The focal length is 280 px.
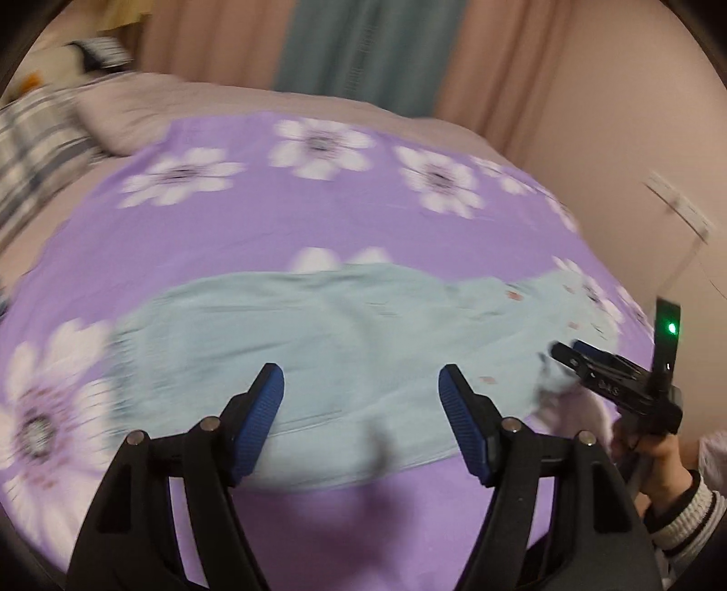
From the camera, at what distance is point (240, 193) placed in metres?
0.418

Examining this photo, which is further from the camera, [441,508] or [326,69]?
[326,69]

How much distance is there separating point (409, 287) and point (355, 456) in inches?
8.02

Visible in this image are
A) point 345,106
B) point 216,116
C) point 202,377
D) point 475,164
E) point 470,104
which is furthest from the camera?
point 470,104

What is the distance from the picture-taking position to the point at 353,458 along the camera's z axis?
0.580 ft

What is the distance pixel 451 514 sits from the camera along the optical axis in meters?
0.154

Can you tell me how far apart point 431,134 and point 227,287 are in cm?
108.9

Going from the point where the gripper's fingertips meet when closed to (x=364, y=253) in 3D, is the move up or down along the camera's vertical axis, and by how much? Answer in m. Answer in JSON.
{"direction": "up", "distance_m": 0.092}

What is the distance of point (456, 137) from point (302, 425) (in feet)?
4.342

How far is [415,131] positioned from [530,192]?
51.5cm

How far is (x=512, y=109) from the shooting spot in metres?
1.252

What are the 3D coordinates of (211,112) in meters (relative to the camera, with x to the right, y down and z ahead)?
(-0.448, -0.538, 0.585)

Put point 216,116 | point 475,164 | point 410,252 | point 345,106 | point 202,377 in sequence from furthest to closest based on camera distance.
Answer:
1. point 345,106
2. point 475,164
3. point 216,116
4. point 410,252
5. point 202,377

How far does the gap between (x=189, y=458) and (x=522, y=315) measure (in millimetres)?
410

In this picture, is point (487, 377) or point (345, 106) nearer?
point (487, 377)

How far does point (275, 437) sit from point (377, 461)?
0.248 ft

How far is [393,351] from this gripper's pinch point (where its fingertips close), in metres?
0.129

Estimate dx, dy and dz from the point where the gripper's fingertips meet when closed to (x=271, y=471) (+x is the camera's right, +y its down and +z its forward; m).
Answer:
(-0.063, 0.083, 0.023)

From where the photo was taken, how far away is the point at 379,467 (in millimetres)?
176

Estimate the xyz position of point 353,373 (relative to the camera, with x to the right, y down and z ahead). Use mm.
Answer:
(-9, 64, 229)

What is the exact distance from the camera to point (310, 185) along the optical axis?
492 mm

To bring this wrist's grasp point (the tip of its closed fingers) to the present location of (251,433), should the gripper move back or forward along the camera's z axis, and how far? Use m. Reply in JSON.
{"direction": "back", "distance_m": 0.051}

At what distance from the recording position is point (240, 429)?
0.072 m

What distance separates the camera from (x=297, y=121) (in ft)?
1.893

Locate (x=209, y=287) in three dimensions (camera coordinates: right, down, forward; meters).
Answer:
(-0.155, -0.009, 0.246)

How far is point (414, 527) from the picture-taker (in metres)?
0.143
